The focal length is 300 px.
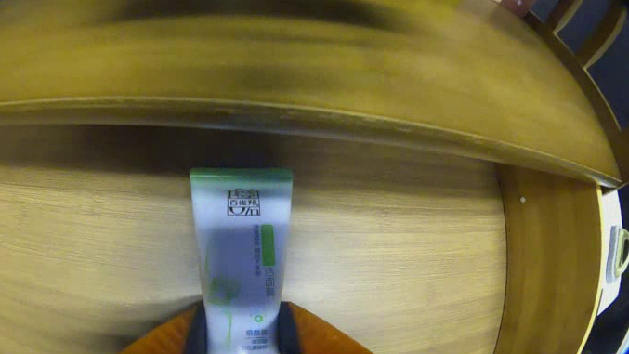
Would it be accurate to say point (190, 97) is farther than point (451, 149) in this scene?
No

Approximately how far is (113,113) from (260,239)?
0.269 ft

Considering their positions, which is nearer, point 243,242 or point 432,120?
point 432,120

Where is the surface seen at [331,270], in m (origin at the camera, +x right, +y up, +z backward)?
(0.012, -0.064, -0.175)

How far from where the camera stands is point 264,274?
12.3cm

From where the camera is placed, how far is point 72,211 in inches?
5.84

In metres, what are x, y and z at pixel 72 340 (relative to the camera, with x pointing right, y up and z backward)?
(-0.144, -0.120, -0.118)

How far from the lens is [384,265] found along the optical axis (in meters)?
0.185

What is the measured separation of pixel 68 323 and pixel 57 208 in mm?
91

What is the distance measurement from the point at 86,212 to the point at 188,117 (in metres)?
0.135

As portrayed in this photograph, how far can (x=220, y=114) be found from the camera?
7.9cm

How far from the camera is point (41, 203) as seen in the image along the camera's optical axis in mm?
145

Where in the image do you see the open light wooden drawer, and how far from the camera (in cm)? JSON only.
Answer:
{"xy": [58, 265], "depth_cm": 13.5}

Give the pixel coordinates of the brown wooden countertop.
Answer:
[236, 60]

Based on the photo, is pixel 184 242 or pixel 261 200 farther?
pixel 184 242

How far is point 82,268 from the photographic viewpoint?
0.139 metres

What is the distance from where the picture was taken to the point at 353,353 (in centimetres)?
9.1

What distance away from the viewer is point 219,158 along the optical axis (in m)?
0.179
